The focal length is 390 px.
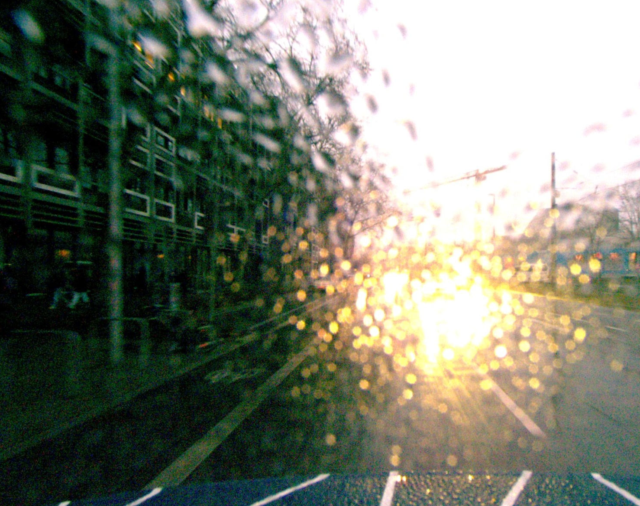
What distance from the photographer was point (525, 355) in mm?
7090

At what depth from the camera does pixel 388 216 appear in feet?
168

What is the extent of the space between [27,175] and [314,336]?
40.8ft

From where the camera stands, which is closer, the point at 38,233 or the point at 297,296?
the point at 38,233

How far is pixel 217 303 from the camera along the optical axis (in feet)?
62.0

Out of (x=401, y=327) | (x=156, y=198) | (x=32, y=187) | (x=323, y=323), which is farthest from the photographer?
(x=156, y=198)

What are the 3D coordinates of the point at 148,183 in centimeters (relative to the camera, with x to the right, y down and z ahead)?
(-968, -399, 2588)

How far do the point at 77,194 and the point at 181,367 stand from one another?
13801 mm

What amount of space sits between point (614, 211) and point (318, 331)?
60.4 m

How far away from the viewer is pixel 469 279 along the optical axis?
3432 cm

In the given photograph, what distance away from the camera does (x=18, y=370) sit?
26.2ft

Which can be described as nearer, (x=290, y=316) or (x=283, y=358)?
(x=283, y=358)

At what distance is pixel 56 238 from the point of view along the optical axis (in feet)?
66.2

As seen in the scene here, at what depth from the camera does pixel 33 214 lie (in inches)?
658

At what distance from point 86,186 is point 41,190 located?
20.1ft

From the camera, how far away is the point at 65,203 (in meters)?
18.1

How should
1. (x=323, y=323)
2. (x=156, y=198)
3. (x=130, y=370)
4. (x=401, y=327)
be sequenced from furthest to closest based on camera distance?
(x=156, y=198) → (x=323, y=323) → (x=401, y=327) → (x=130, y=370)

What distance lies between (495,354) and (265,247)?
1550 inches

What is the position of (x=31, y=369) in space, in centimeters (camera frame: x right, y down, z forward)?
(-491, 207, 794)

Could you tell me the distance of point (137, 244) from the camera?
1017 inches

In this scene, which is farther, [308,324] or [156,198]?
[156,198]

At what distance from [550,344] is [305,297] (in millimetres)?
19293

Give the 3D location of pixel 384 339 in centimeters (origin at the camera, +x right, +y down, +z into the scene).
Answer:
(170, 223, 987)
